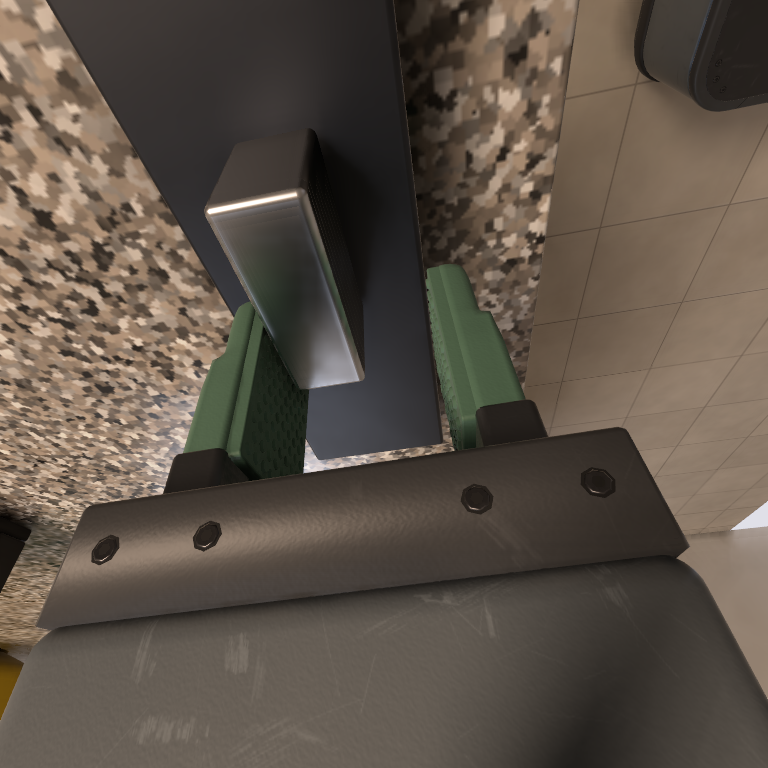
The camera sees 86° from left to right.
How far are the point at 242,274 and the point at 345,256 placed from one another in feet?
0.12

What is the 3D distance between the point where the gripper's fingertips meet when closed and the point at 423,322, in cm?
3.2

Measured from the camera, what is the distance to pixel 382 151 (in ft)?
0.35

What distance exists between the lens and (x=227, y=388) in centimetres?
9.5

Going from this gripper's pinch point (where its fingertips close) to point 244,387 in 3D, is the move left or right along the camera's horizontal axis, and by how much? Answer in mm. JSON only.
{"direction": "left", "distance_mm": 25}

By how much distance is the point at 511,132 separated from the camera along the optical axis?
0.13m

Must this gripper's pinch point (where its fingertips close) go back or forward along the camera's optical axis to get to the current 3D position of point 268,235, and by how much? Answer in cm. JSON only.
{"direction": "back", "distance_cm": 4.3}

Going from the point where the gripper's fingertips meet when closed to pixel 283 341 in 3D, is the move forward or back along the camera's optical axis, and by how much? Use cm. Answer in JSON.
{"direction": "back", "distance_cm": 2.0}

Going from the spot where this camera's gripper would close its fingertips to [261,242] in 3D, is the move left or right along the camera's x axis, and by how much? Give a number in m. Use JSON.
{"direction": "left", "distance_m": 0.019}

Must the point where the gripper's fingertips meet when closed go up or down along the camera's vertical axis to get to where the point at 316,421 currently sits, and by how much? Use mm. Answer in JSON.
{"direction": "down", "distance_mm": 35}

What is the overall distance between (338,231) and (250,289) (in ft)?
0.11

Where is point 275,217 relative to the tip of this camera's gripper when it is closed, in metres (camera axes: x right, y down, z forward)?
(-0.015, -0.017, -0.046)

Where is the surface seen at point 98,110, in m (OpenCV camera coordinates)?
(-0.084, -0.081, 0.121)

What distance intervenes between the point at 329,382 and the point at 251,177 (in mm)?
58

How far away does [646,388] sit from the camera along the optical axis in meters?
1.52

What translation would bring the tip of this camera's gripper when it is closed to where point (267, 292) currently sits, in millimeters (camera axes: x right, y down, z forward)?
(-21, -5, -32)

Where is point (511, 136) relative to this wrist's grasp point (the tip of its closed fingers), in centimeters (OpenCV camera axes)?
(4.8, -6.3, 0.1)

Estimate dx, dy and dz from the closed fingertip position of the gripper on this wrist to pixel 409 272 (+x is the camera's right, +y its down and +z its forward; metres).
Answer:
(0.016, -0.020, 0.006)

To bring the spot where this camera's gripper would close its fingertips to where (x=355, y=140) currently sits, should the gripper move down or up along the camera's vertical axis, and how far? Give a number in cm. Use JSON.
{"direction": "up", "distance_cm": 4.5}

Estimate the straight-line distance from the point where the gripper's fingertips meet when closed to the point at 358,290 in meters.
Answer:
0.02
